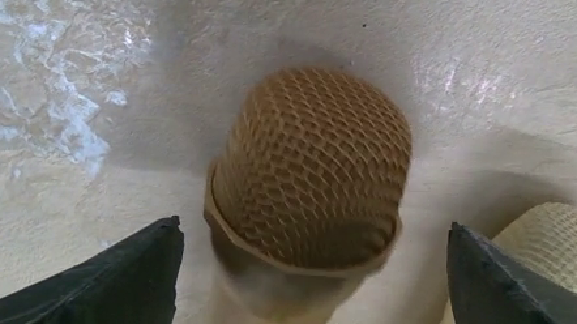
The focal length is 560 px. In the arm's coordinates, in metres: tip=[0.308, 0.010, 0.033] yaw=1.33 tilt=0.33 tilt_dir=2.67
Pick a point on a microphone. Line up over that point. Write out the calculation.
Microphone: at (311, 165)
Spot straight below the gripper: (315, 232)
Error right in the picture ≈ -0.001 m
Error up in the picture ≈ 0.026 m
Picture right, in the arm's axes = (cos(yaw), sin(yaw)) = (cos(1.33), sin(1.33)) = (0.238, 0.971)
Picture up, in the arm's axes = (-sin(yaw), cos(yaw)) = (-0.971, 0.238)
Move = error right × picture right + error up × picture up = -0.001 × (0.238, 0.971) + 0.026 × (-0.971, 0.238) = (-0.025, 0.005) m
New position = tip + move = (0.308, 0.010) + (-0.025, 0.005) = (0.283, 0.015) m
Distance to move = √((-0.025)² + 0.005²) = 0.025 m
Lined up to begin with (within 0.02 m)? 0.025 ≥ 0.02, so no
